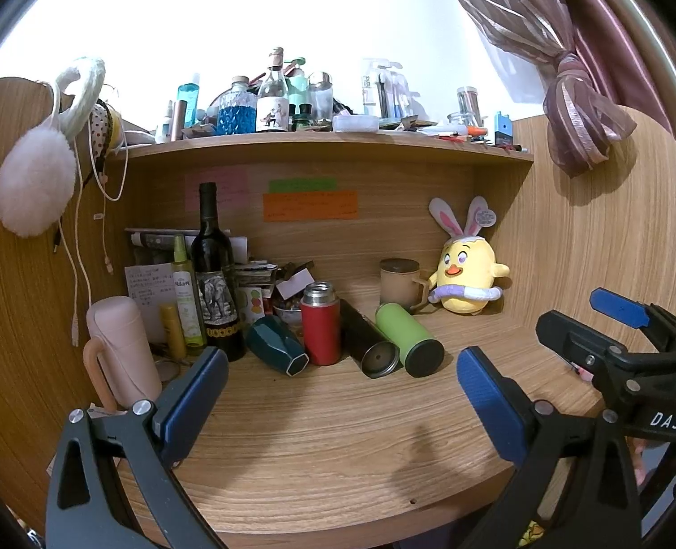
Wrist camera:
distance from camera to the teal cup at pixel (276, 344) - 39.6 cm.
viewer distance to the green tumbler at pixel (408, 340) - 39.1 cm.
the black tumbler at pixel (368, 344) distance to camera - 38.5 cm.
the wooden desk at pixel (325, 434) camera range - 28.6 cm.
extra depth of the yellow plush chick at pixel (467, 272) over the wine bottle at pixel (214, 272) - 15.6 cm.
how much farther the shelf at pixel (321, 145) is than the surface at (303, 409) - 5.1 cm.
